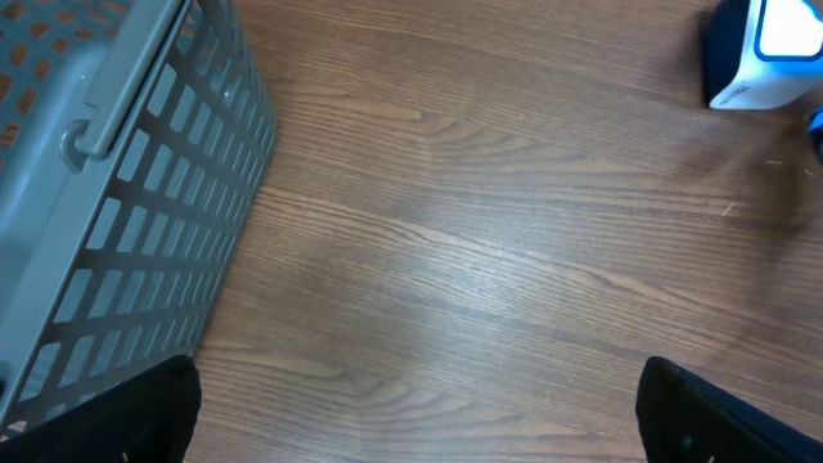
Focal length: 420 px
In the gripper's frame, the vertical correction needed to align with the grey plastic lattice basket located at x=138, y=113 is 4 cm up.
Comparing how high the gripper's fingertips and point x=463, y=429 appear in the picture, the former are higher.
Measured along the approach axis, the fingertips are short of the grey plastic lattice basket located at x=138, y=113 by 12 cm.
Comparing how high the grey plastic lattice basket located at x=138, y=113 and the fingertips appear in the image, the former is higher.
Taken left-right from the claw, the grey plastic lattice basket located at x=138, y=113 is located 13 cm left.
